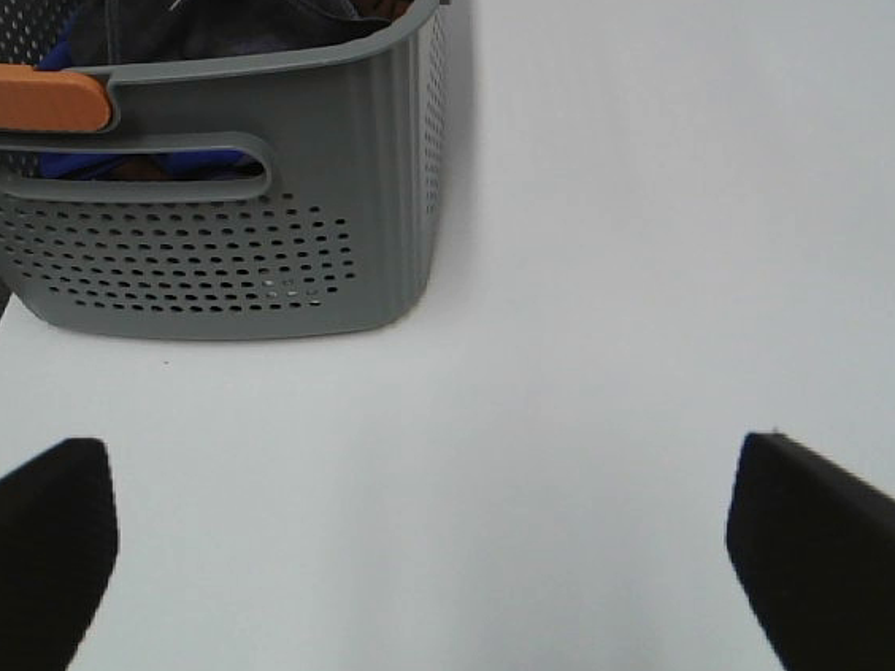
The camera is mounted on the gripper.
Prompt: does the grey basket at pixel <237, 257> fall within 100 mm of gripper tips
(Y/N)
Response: N

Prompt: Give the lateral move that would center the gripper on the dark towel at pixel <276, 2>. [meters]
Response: Left 0.075 m

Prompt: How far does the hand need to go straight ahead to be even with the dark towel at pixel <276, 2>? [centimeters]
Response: 35.8 cm

